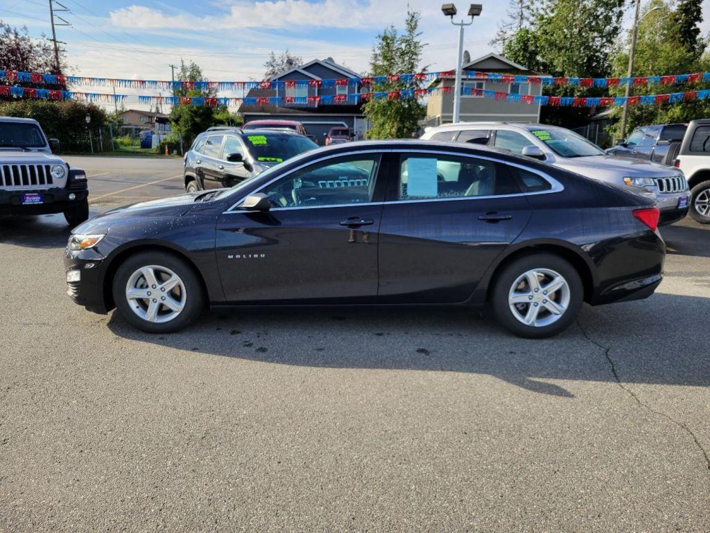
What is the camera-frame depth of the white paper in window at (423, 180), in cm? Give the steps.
Edges: (422, 158), (422, 198)
Real size across the line of sight ≈ 33.2 cm
Apparent size = 198 − 158 = 40 px
Focal length ≈ 540 px
Distance = focal length × real size / apparent size = 540 × 33.2 / 40 = 448.2 cm
